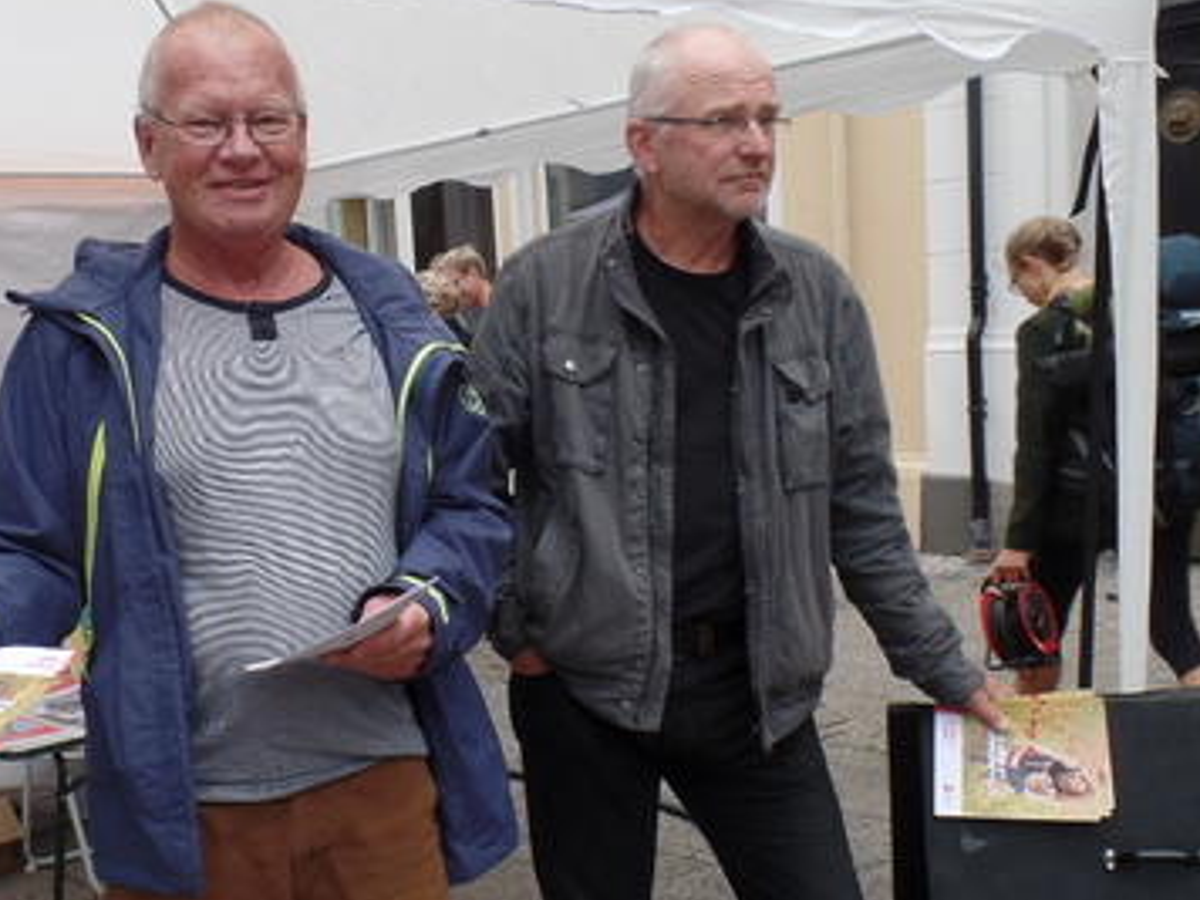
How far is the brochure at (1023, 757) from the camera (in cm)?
235.7
